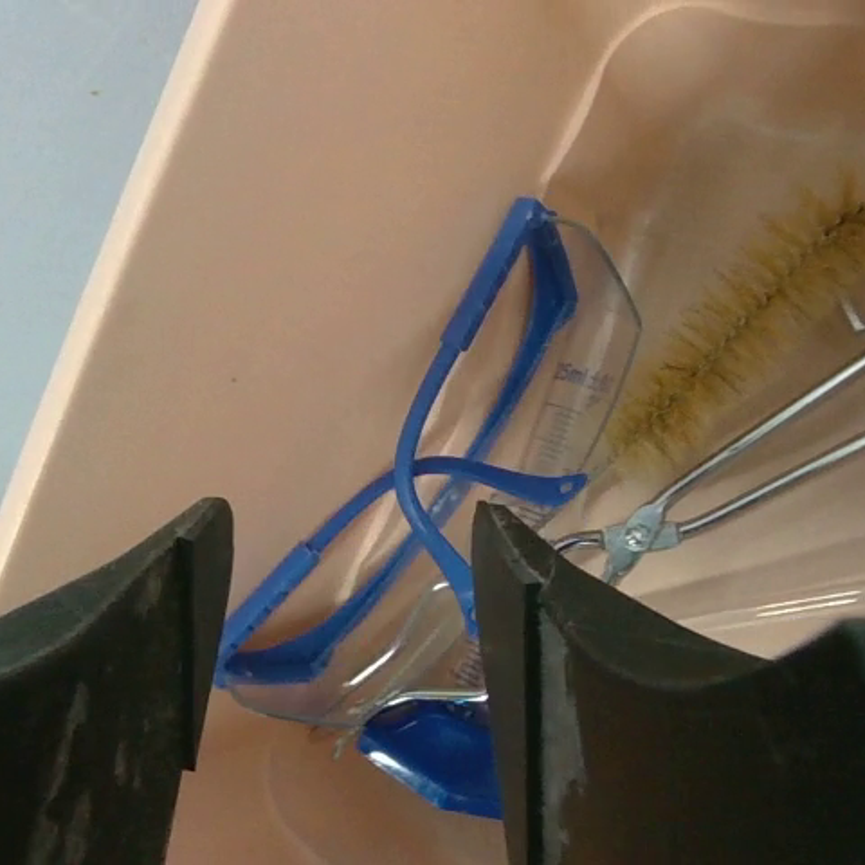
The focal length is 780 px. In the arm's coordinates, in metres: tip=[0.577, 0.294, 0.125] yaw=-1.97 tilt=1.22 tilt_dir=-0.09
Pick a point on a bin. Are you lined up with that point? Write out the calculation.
Bin: pixel (359, 125)
Where the gripper would land if lowered vertically: (590, 559)
Error right in the image ~ 0.002 m
Error up in the image ~ 0.085 m
Image right, in the arm's axes = (cos(yaw), sin(yaw)) = (cos(-1.97), sin(-1.97)) = (-0.389, -0.921)
Image up, in the arm's axes = (-sin(yaw), cos(yaw)) = (0.921, -0.389)
Move = error right * image right + error up * image up = 0.002 * (-0.389, -0.921) + 0.085 * (0.921, -0.389) = (0.078, -0.035) m
New position = tip + move = (0.577, 0.294) + (0.078, -0.035) = (0.655, 0.259) m
Length of the move = sqrt(0.078**2 + (-0.035)**2) = 0.085 m
Lined up (within 0.02 m)? 0.085 >= 0.02, so no
